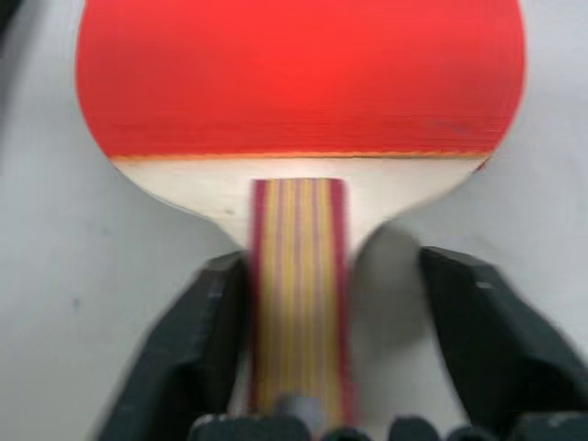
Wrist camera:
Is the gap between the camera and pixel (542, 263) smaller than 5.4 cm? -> no
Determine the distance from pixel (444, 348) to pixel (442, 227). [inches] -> roughly 1.5 in
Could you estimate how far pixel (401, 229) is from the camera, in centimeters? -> roughly 10.5 cm
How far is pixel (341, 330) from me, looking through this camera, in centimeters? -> roughly 8.3 cm
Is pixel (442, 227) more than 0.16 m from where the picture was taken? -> no
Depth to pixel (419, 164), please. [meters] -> roughly 0.101 m
